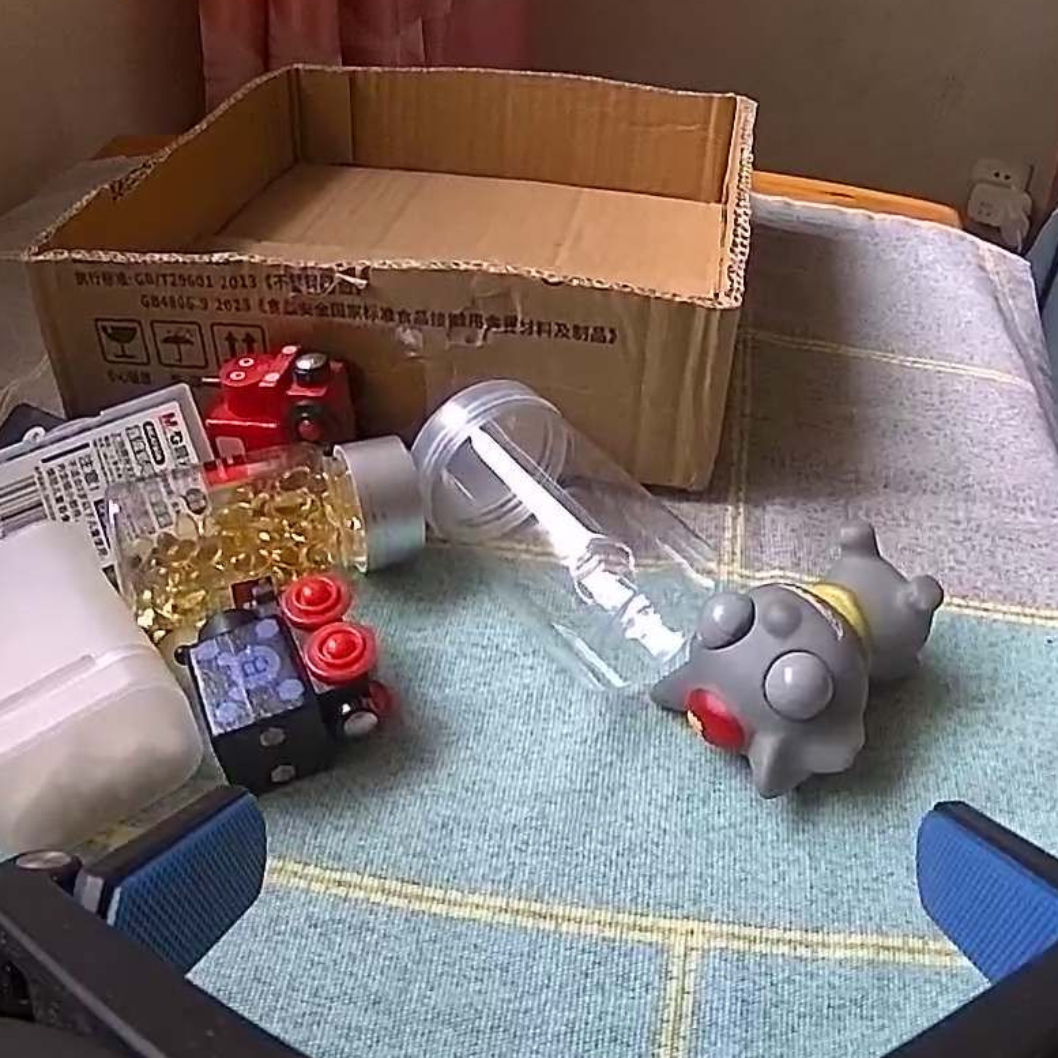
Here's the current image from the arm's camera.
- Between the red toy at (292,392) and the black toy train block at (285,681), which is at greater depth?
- the red toy
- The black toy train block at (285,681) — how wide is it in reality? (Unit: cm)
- 4.9 centimeters
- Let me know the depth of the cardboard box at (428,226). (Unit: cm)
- 46.6 centimeters
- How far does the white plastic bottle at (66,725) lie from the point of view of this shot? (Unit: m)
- 0.217 meters
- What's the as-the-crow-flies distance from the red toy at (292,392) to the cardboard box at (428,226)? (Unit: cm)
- 19.5 centimeters
